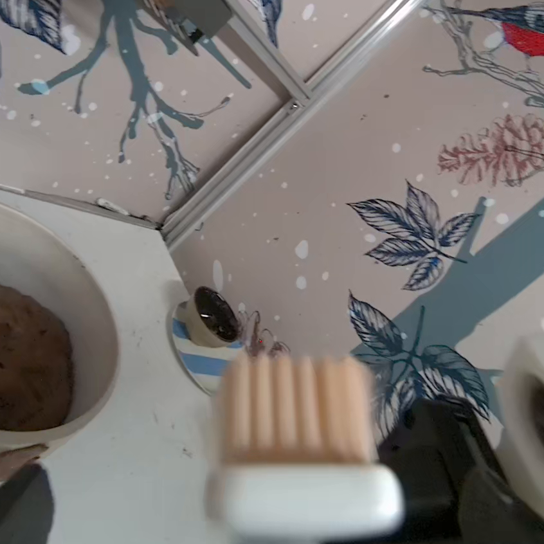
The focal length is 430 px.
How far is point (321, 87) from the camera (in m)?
0.865
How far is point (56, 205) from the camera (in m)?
0.733
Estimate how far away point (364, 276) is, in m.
0.798
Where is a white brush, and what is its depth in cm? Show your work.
Position in the image: (299, 487)
Opposite edges: (219, 456), (376, 456)
Size in the image = 376 - 219 = 157 px
True size ≈ 2.8 cm
Distance from the camera = focal length × true size / size in the image = 430 × 2.8 / 157 = 7.7 cm
